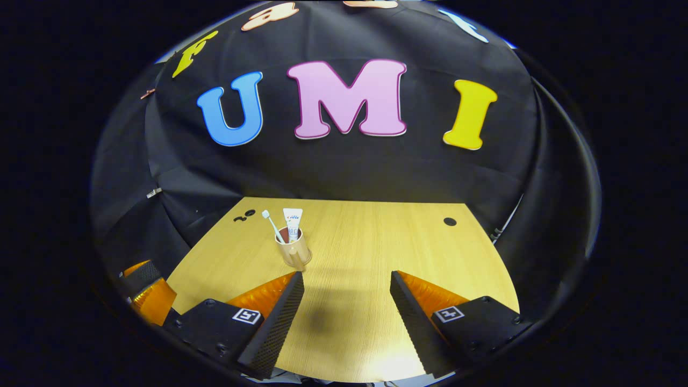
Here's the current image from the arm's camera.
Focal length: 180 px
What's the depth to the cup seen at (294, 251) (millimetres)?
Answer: 390mm.
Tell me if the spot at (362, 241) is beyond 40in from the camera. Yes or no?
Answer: No.
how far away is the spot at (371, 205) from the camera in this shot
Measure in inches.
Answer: 27.4in.
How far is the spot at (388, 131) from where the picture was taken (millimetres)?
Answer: 502mm.
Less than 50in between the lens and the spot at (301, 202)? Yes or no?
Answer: Yes.
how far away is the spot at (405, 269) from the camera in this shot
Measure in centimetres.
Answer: 40.4cm.
